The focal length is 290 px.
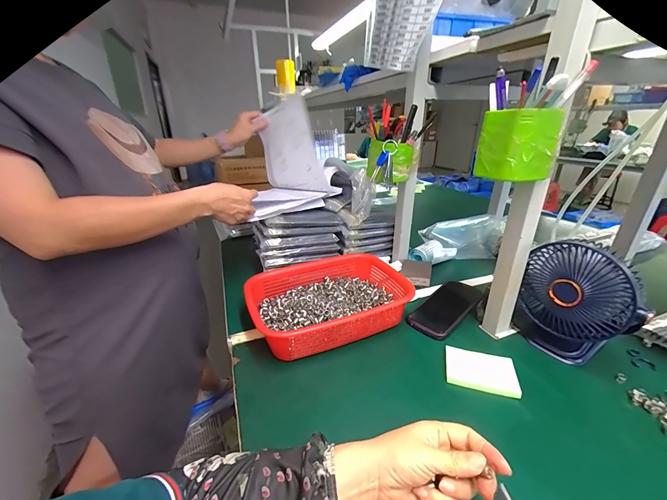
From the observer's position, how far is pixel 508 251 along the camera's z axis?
45.3 cm

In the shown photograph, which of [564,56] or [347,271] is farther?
[347,271]

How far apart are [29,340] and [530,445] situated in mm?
791

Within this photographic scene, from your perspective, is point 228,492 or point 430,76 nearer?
point 228,492

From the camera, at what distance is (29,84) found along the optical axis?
0.443 meters

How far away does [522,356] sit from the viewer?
1.556ft

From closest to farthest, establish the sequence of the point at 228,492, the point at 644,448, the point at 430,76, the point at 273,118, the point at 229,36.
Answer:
the point at 228,492 → the point at 644,448 → the point at 430,76 → the point at 273,118 → the point at 229,36

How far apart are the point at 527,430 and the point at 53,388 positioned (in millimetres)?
745

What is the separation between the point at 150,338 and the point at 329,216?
18.25 inches

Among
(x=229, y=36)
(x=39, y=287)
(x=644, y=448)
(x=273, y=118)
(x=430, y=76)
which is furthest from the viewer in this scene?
(x=229, y=36)

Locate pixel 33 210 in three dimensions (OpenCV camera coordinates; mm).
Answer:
(-397, -53, 382)

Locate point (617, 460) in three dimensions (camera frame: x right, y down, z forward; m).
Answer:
(0.317, 0.236, 0.323)

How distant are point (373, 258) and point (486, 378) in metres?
0.312

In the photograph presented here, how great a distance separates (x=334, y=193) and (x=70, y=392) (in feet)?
2.228

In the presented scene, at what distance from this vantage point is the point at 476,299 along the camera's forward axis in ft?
1.893

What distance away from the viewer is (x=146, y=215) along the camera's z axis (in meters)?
0.455

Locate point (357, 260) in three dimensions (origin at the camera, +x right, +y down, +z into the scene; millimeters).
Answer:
(54, 24, 657)

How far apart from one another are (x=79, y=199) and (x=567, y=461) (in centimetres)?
70.1

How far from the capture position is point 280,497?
0.820ft

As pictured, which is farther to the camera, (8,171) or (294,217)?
(294,217)

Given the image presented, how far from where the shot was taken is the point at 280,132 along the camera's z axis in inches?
32.23

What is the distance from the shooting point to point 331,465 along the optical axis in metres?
0.265

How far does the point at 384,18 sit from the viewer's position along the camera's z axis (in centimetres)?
63.1
